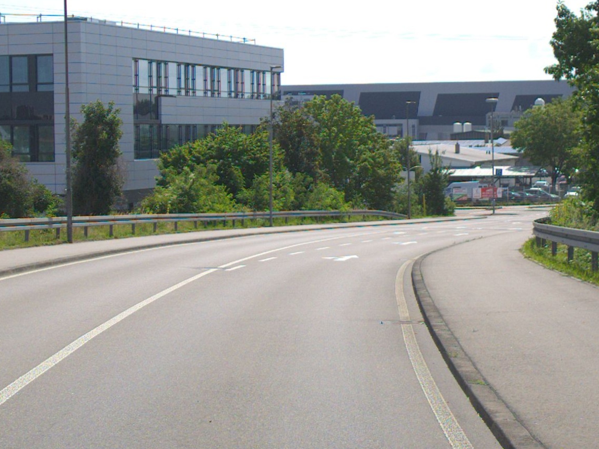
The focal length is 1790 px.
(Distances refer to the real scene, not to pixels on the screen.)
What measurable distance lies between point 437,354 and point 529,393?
13.1 ft

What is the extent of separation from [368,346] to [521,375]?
3437mm

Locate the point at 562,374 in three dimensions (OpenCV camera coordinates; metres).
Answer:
(1.98, 1.12, 13.61)

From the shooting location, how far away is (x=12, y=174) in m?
58.6

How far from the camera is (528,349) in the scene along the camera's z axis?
15697mm

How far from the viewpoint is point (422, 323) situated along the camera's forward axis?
20178 mm

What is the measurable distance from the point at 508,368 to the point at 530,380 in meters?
0.91

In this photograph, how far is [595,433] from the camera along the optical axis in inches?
409

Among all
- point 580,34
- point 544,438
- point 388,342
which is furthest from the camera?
point 580,34

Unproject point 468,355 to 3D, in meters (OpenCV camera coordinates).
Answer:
(1.43, 1.09, 15.17)

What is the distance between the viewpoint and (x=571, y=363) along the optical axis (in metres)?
14.3

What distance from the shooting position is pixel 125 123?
71.3 metres

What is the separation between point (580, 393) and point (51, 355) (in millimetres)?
5232

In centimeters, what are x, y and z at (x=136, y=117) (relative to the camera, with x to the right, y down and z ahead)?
(-653, -424, 7131)

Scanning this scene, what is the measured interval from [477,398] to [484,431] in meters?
1.71

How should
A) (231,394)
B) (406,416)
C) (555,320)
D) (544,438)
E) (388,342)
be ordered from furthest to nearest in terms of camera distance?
1. (555,320)
2. (388,342)
3. (231,394)
4. (406,416)
5. (544,438)

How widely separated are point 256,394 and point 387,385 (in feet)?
3.88

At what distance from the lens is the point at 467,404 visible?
12.4 metres

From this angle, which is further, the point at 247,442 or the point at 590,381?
the point at 590,381

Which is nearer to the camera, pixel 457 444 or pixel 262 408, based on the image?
pixel 457 444

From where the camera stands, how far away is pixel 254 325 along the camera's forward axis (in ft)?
64.8

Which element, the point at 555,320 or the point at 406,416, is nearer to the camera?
the point at 406,416

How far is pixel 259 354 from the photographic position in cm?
1617
